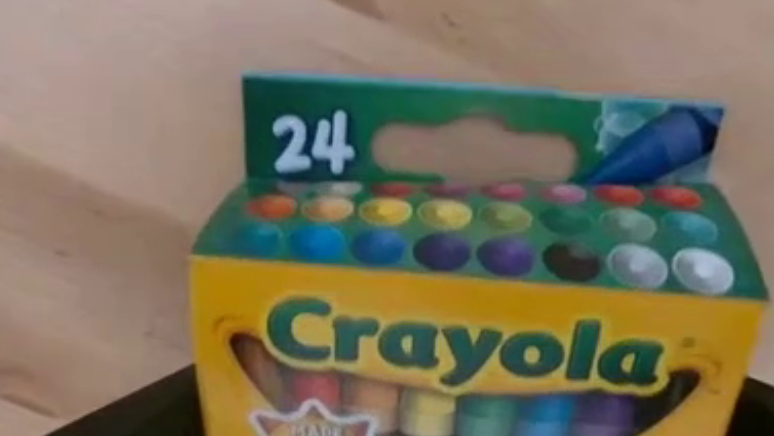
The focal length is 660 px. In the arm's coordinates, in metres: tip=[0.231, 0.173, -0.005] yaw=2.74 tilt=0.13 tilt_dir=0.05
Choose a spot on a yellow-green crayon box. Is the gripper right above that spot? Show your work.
Yellow-green crayon box: pixel (477, 418)
Spot straight below the gripper: (476, 385)
Offset right in the image ≈ 0.001 m
Offset up in the image ≈ 0.006 m (as if seen from straight overhead; perspective puts the point's pixel below the landing spot)
Image right, in the arm's axes = (cos(yaw), sin(yaw)) = (cos(2.74), sin(2.74)) = (-0.920, 0.391)
Image up, in the arm's axes = (-sin(yaw), cos(yaw)) = (-0.391, -0.920)
Move = offset right × image right + offset up × image up = 0.001 × (-0.920, 0.391) + 0.006 × (-0.391, -0.920) = (-0.003, -0.005) m
Target = tip + move = (0.231, 0.173) + (-0.003, -0.005) = (0.228, 0.168) m
Length of the move = √((-0.003)² + (-0.005)²) = 0.006 m
Lined up (within 0.02 m)? 0.006 < 0.02, so yes
